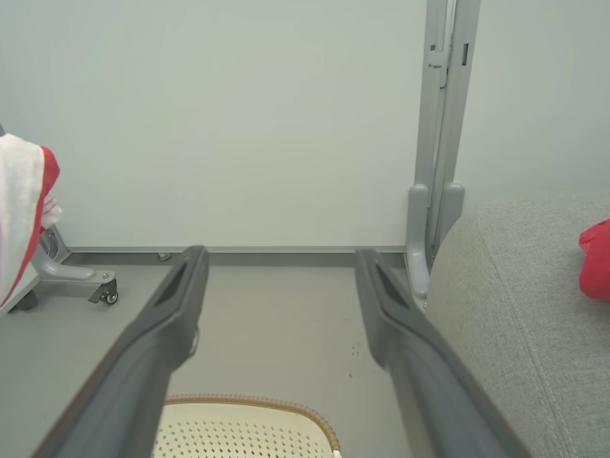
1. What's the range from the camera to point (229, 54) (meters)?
0.693
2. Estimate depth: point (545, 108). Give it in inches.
27.5
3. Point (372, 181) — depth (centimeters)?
81.1
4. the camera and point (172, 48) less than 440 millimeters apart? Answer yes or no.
No
